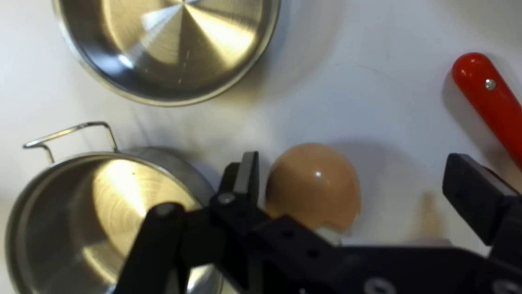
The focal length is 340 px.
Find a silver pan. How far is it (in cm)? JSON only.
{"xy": [174, 29], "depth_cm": 17.0}
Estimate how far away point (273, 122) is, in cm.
17.9
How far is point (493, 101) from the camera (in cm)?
15.6
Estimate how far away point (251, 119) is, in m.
0.18
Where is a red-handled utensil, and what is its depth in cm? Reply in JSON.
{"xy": [513, 122], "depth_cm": 15.7}
